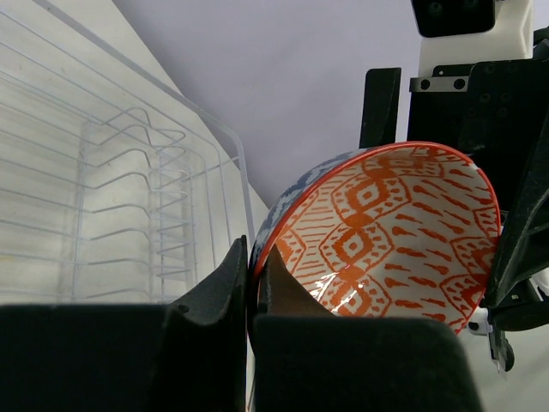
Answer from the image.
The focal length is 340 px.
Judge whether point (418, 176) lies more than 20in away from the camera. (yes/no)
no
Say how far point (472, 71) is from point (16, 28). (in inches) Digits only.
18.8
distance from camera to point (472, 71) in inches? Digits only.
7.2
What's the range from the camera to point (395, 25) in inches? Digits only.
21.6
Compute the depth of point (114, 159) in camera coordinates. (in inches) Digits only.
17.5
How far off is point (16, 28) from whoever took this picture in inches? Digits only.
15.3
Point (81, 209) is how far from the camera in inches? Digits only.
14.8
